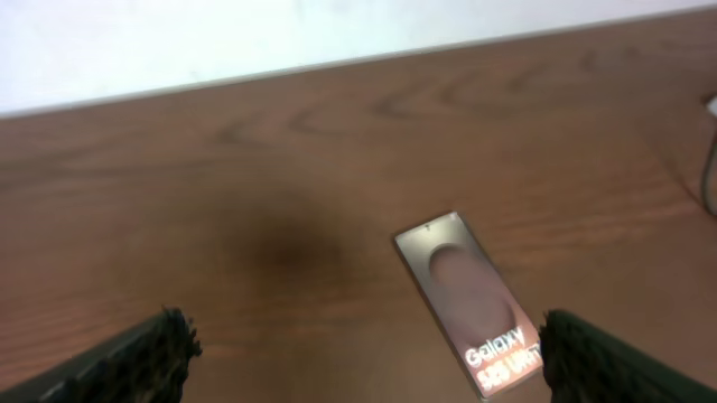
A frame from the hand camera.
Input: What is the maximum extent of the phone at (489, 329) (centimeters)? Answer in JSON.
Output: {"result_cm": 16.2}
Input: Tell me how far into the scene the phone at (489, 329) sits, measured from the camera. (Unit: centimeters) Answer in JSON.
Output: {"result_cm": 32.4}
